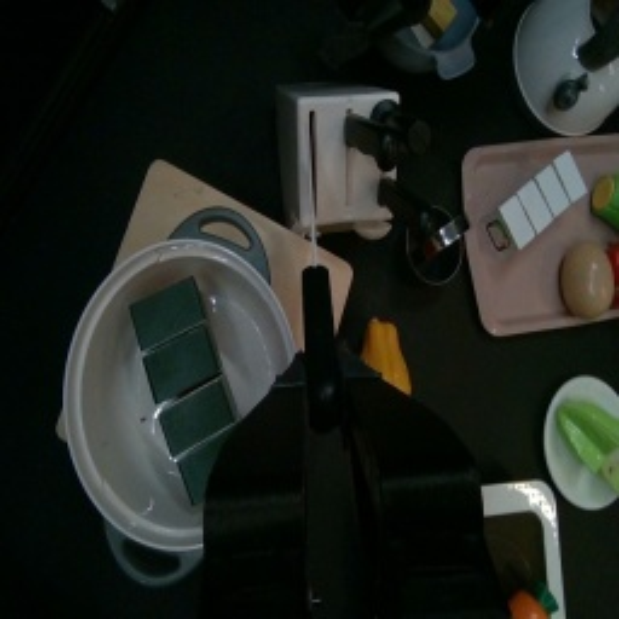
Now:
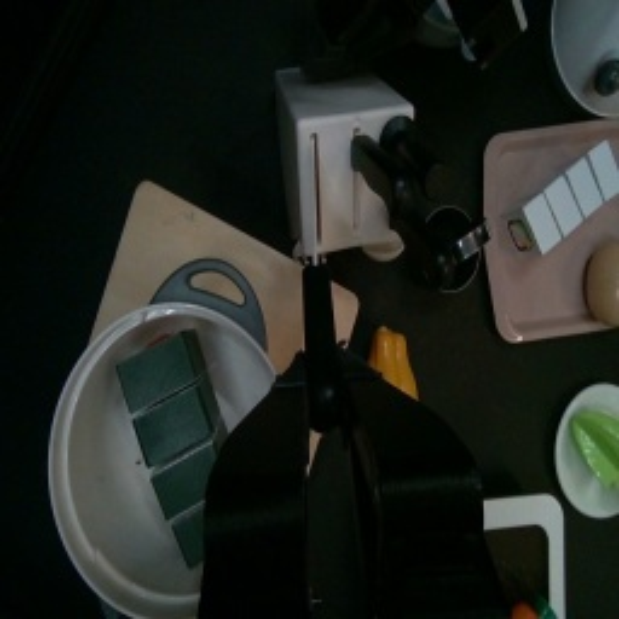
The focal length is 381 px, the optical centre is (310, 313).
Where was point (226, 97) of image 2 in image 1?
[227, 113]
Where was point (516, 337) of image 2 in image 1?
[500, 331]
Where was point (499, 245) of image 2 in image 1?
[479, 247]
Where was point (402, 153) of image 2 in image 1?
[389, 124]
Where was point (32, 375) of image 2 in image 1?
[33, 369]
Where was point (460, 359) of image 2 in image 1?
[449, 353]
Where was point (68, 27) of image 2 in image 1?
[87, 49]
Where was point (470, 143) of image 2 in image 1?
[449, 156]
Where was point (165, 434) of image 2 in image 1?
[174, 371]
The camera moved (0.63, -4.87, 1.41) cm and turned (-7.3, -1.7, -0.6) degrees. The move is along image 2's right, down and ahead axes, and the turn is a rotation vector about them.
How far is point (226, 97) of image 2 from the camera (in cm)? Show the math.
Same point in image 1: (227, 113)
Lens distortion: small, but non-square pixels can throw off triangulation
Depth ≈ 32.8 cm
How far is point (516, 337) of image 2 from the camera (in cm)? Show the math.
Same point in image 1: (500, 331)
Lens distortion: small
Corrected for the turn = (500, 331) rotated by (7.3, 1.7, 0.6) degrees = (515, 284)
Parallax in y = 284 - 337 = -53 px
Pixels from centre = 284 - 313 = -29 px
Depth = (focal length * move down - pixels from centre * move ahead) / parallax = (381 * (-4.87) - (-29) * 1.41) / (-53) = (-1855.47 - (-40.89)) / (-53) = -1814.58 / (-53) = 34.2 cm
